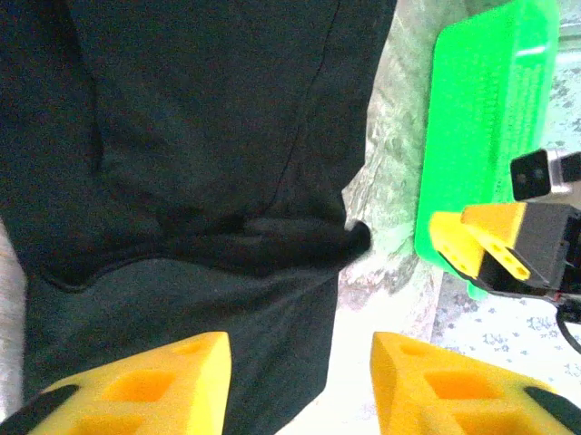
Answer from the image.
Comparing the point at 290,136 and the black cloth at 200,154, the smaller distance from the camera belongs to the black cloth at 200,154.
